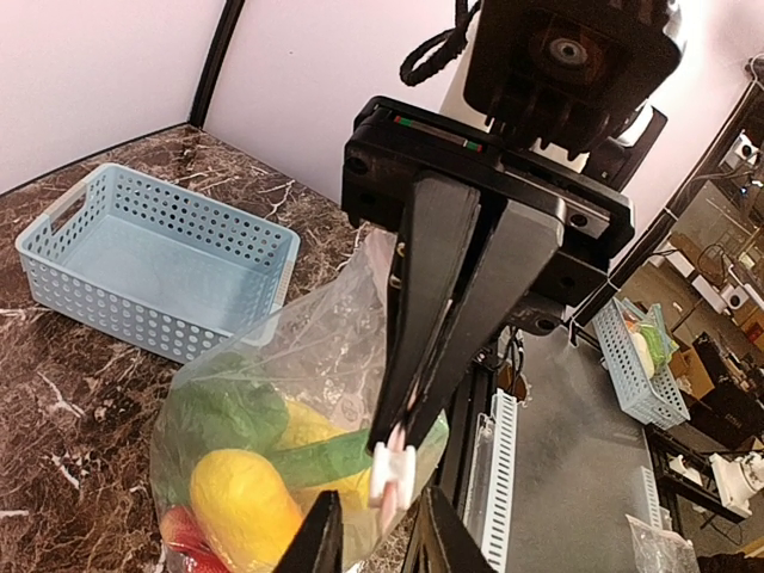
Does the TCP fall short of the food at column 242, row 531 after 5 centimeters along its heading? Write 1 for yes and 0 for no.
0
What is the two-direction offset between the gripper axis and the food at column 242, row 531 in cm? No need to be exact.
left 6 centimeters / down 8 centimeters
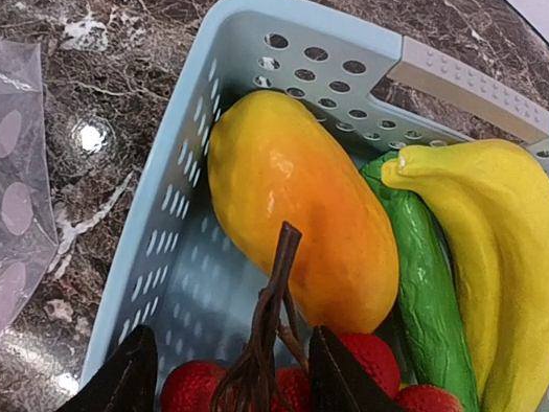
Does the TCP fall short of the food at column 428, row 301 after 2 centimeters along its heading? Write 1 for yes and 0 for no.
1
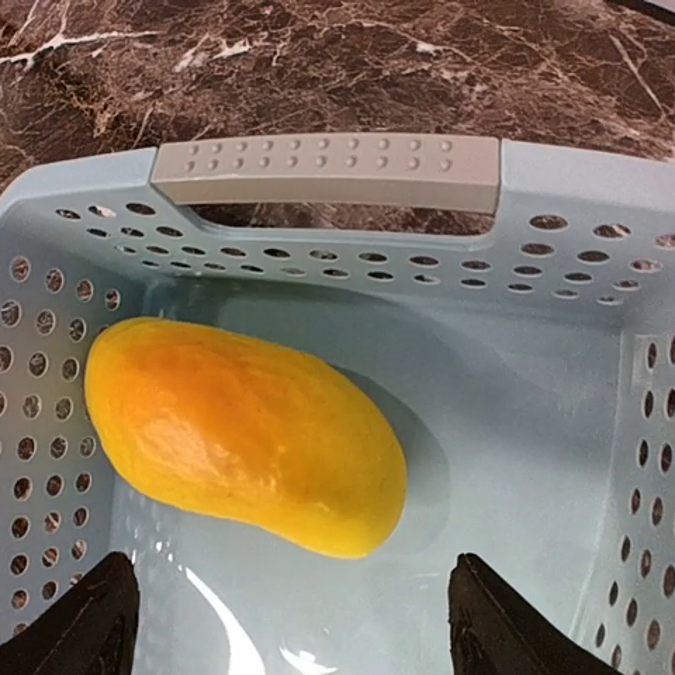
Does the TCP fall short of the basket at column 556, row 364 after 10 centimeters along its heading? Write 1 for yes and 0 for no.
0
